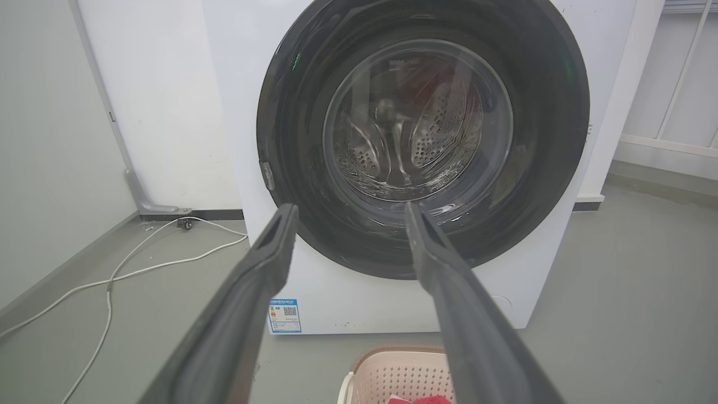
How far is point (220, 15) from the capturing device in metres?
0.373

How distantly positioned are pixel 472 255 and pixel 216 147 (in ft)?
3.219

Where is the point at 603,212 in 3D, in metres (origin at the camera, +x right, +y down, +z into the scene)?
(1.079, 0.088, 1.162)

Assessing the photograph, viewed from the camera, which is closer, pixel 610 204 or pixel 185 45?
pixel 185 45

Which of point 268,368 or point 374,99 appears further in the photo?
point 268,368

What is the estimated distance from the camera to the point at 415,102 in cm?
46.7

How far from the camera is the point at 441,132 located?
0.496 meters

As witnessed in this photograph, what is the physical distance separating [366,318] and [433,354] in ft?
0.602

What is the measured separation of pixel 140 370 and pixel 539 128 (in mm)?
945

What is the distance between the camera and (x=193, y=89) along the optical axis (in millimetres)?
960

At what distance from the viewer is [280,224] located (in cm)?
9.4

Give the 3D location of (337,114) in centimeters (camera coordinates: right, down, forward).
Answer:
(-3.3, -13.1, 45.9)

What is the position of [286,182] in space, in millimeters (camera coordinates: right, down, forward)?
(-113, -18, 441)

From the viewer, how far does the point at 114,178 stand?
1.019m

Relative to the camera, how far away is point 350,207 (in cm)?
50.5

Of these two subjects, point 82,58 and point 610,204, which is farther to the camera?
point 610,204

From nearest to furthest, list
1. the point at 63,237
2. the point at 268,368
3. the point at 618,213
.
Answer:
the point at 268,368
the point at 63,237
the point at 618,213

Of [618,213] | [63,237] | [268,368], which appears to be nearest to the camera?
[268,368]

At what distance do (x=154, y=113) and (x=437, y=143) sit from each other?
1.039 m

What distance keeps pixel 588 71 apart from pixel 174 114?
1189 millimetres

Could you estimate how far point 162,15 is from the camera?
85.5cm

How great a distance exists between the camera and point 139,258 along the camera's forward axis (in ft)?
3.196

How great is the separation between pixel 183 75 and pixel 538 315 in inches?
52.38
